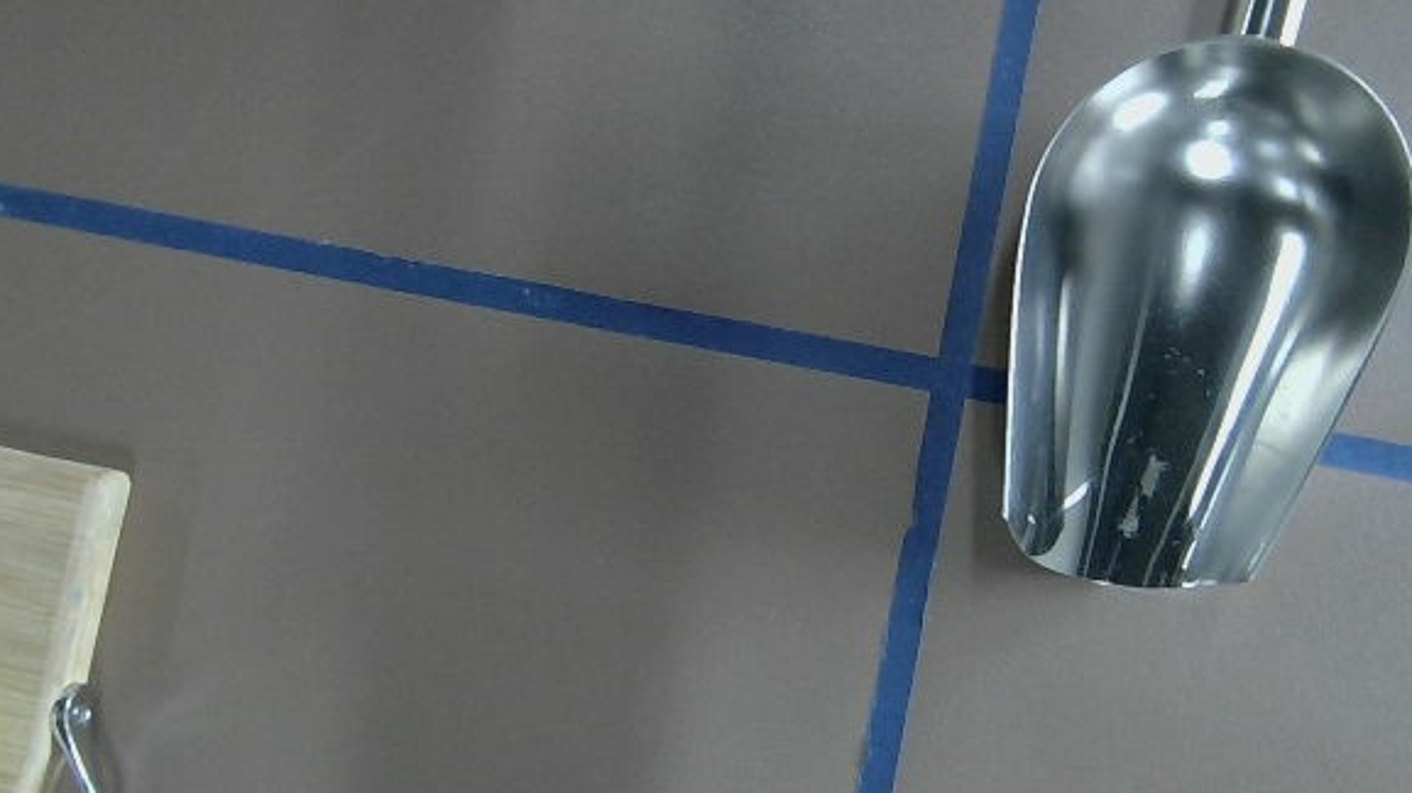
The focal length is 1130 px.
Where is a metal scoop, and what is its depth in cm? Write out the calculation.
Position in the image: (1222, 206)
Edges: (1065, 123), (1408, 247)
Apparent size = sqrt((1408 - 1065)^2 + (247 - 123)^2) = 365 px
Real size: about 9.1 cm
Depth = focal length * real size / apparent size = 1130 * 9.1 / 365 = 28.2 cm
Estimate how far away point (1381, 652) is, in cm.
31.9
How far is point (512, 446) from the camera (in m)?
0.33
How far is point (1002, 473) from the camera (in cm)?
32.6
